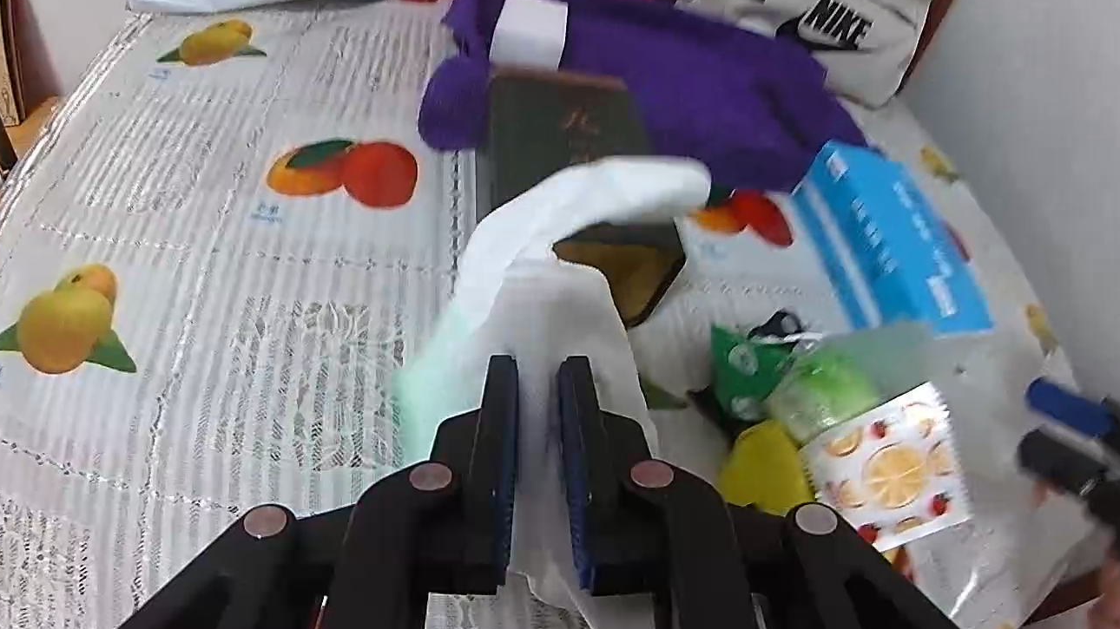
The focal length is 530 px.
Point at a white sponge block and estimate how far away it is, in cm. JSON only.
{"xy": [532, 30], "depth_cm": 35.6}
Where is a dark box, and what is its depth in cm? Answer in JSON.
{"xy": [571, 147], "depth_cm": 23.2}
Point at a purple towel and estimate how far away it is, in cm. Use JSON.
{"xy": [681, 75], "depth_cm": 43.3}
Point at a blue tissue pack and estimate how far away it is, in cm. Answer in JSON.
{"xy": [892, 231], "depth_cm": 27.0}
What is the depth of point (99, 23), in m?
0.441
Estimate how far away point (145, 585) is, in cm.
12.1
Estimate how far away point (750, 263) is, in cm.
30.4
